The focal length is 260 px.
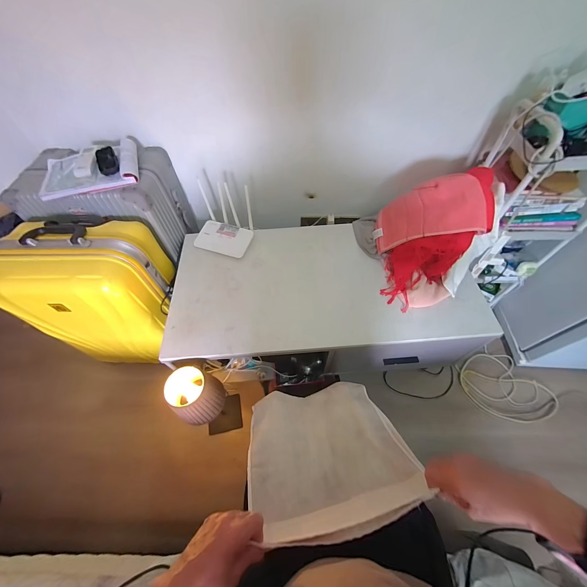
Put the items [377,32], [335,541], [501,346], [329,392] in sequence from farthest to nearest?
1. [501,346]
2. [377,32]
3. [329,392]
4. [335,541]

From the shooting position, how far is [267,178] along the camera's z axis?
105.2cm

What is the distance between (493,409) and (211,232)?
1351 millimetres

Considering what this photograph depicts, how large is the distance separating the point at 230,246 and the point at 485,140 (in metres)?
0.944

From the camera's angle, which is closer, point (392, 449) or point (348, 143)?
point (392, 449)

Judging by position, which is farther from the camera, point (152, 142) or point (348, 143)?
point (348, 143)

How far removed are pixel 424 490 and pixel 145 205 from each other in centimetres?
95.0

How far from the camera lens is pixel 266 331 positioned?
0.780 m

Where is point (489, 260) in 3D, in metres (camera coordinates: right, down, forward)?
(0.660, -0.110, 0.874)

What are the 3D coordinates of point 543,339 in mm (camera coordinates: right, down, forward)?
(1078, 196, 1121)

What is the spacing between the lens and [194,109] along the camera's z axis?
87.3 cm

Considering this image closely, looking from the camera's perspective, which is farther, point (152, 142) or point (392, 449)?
point (152, 142)

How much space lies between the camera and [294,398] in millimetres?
704

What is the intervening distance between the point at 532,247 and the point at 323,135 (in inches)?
36.55

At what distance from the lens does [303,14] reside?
79.4cm

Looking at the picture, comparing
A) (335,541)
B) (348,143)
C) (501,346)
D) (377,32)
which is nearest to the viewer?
(335,541)

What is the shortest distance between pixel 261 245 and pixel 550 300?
121.7 cm

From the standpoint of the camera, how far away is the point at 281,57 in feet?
2.791

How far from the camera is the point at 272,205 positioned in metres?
1.116

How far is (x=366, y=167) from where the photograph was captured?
103.3cm

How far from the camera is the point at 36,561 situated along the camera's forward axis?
53.2 centimetres

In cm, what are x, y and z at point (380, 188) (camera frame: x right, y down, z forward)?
(35.3, -42.7, 105.6)

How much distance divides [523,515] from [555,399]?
3.859 ft
